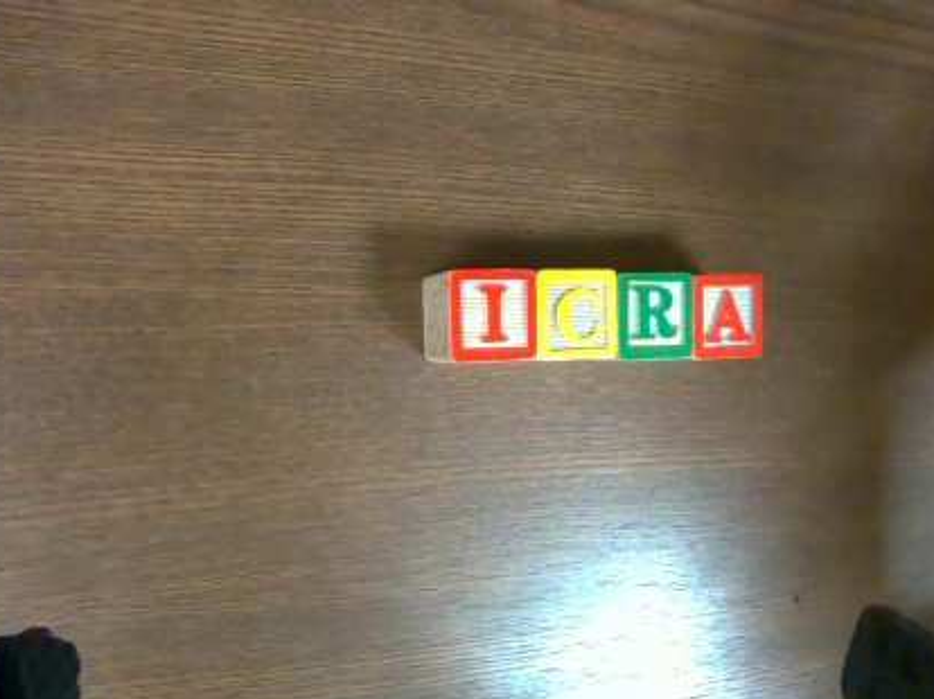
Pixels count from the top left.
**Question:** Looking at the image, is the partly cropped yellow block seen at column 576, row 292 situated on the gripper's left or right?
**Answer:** Right.

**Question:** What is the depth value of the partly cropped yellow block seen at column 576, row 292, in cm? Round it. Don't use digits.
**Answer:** Twenty-five centimetres.

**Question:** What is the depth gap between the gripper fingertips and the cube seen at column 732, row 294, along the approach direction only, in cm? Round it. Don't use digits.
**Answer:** Nineteen centimetres.

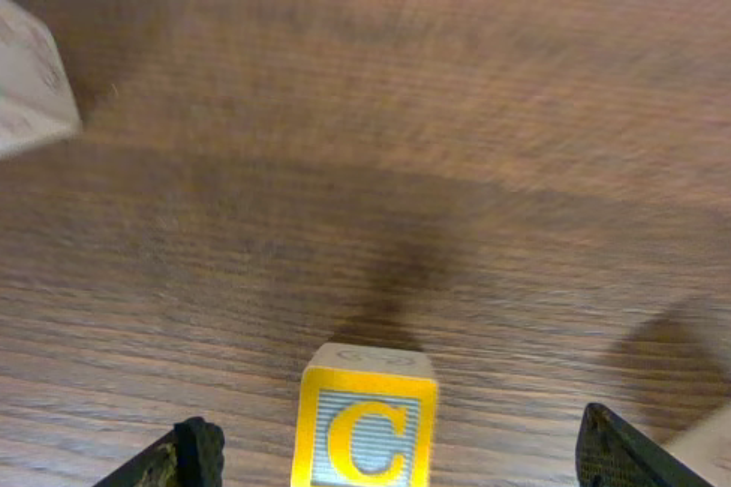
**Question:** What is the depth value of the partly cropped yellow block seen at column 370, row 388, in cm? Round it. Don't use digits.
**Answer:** Eleven centimetres.

